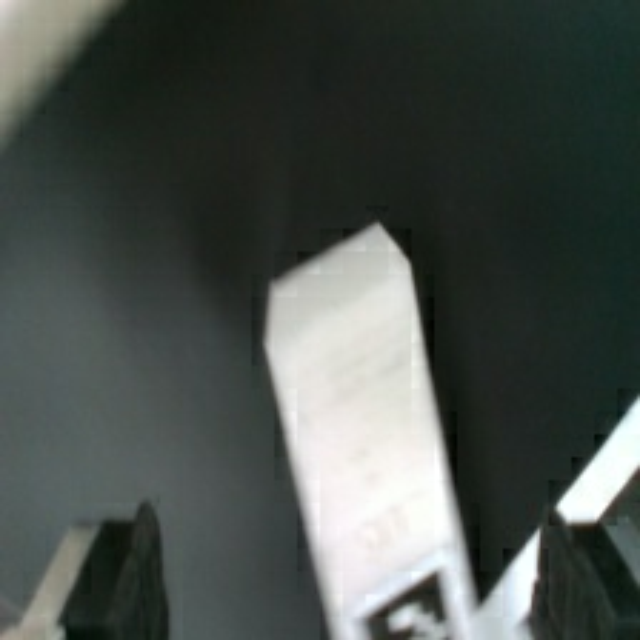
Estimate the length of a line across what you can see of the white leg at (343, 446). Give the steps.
Actual span ≈ 3.3 cm
Endpoints: (289, 457), (440, 427)
Apparent span = sqrt((440 - 289)^2 + (457 - 427)^2) = 154 px
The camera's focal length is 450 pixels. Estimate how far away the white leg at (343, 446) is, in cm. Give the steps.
Distance = focal length * actual span / apparent span = 450 * 3.3 / 154 = 9.6 cm
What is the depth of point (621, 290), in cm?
12.8
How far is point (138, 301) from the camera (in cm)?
12.0
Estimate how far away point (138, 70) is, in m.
0.111
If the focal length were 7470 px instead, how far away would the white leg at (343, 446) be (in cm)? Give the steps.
Distance = focal length * actual span / apparent span = 7470 * 3.3 / 154 = 160.1 cm
